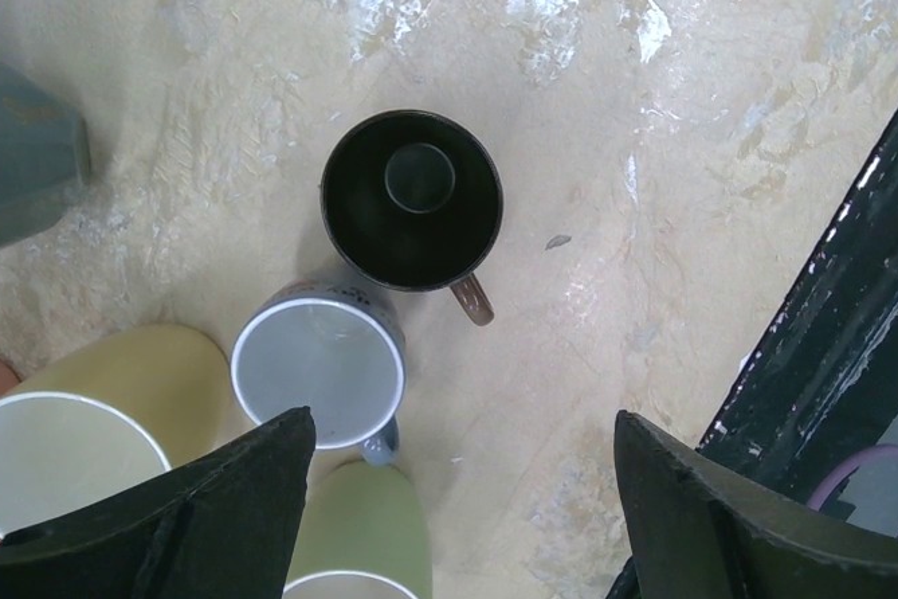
### From the jaws, how far left or right is the black mug at pixel (x=408, y=187)?
[A] right 3.4 cm
[B] left 3.4 cm
B

### Compute the distance from the fingertips to the yellow mug at pixel (x=24, y=446).
[A] 122.7 cm
[B] 68.1 cm
[C] 21.0 cm
[D] 37.8 cm
C

### What is the projected distance from the fingertips to the black mug at pixel (x=408, y=187) along the approach direction?
[A] 16.3 cm
[B] 67.6 cm
[C] 137.5 cm
[D] 33.2 cm
A

